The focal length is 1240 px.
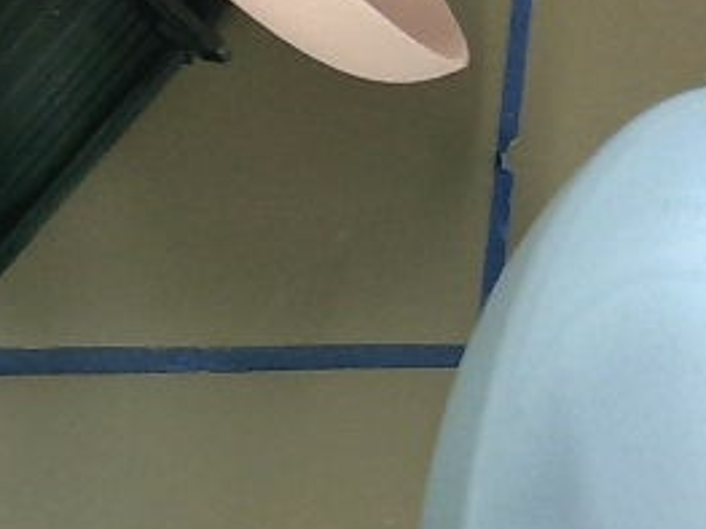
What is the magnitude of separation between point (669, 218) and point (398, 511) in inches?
13.34

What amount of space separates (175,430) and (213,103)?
0.418 ft

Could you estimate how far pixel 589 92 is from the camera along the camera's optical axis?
539mm

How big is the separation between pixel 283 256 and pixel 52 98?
0.396 feet

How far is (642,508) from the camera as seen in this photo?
0.715 feet

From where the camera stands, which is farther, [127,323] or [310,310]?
[310,310]

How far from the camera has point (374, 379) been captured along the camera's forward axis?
20.37 inches

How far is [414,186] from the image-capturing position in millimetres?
510

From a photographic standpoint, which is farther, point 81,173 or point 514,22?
point 514,22

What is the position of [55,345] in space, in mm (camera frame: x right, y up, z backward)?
(-110, -30, -457)

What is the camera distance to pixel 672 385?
222 mm

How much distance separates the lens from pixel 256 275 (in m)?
0.487

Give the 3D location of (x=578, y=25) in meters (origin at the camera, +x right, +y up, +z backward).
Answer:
(0.097, 0.103, -0.531)

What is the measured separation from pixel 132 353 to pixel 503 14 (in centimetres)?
20.5

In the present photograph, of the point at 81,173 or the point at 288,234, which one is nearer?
the point at 81,173

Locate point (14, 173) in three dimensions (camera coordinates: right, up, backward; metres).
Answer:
(-0.112, 0.030, -0.409)

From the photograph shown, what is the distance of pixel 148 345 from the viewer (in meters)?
0.473

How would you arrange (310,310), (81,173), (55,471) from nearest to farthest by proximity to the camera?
(81,173)
(55,471)
(310,310)

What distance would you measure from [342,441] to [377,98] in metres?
0.142

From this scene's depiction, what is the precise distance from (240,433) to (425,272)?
10.1cm

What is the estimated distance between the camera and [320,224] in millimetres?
495

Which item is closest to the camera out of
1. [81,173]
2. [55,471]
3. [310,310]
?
[81,173]

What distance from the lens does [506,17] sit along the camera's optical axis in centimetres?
51.5
